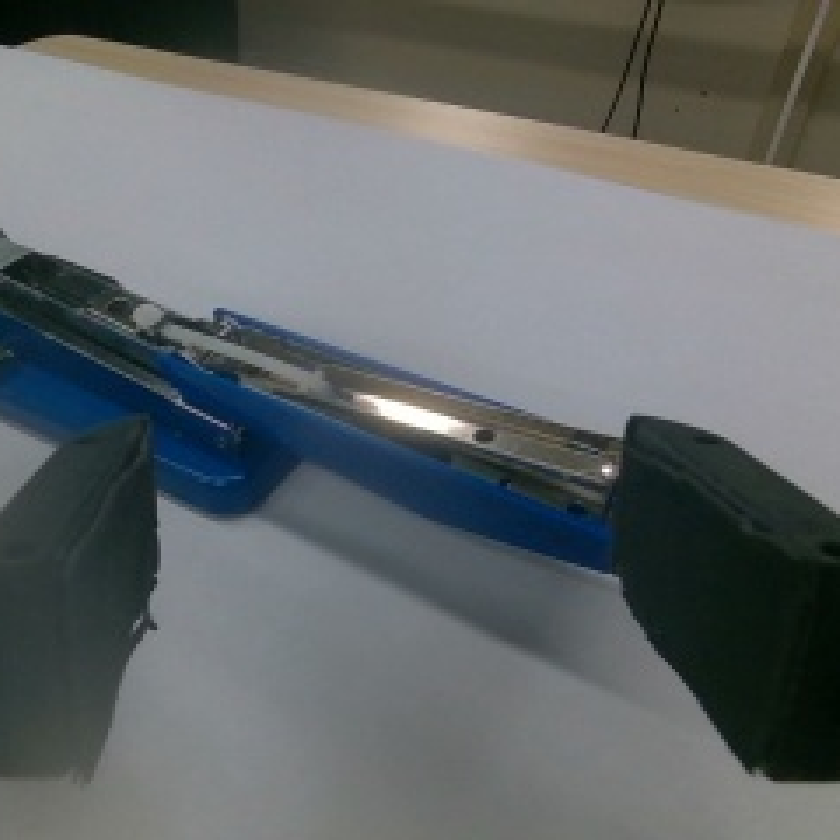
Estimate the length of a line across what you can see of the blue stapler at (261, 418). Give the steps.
True span ≈ 4.6 cm
Edges: (228, 512), (292, 334)
Span in pixels = √((292 - 228)² + (512 - 334)²) = 189 px
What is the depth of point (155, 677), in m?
0.156
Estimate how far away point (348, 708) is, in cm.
14.9
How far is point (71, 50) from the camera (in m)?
0.561
